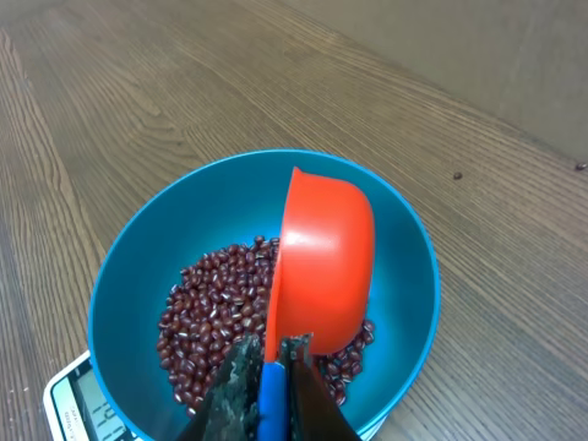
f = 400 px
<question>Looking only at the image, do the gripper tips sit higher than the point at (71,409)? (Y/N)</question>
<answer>Y</answer>
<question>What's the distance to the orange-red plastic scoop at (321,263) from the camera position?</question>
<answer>Around 114 millimeters</answer>
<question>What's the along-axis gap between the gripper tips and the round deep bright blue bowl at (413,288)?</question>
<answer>Around 93 millimeters</answer>
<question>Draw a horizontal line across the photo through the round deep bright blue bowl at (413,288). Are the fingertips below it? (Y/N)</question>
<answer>Y</answer>
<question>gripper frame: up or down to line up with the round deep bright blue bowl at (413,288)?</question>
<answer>Down</answer>
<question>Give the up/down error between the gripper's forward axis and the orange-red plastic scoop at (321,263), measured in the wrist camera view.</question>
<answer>Up: 12 millimeters</answer>
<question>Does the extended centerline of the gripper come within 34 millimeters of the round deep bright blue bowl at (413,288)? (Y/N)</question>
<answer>N</answer>
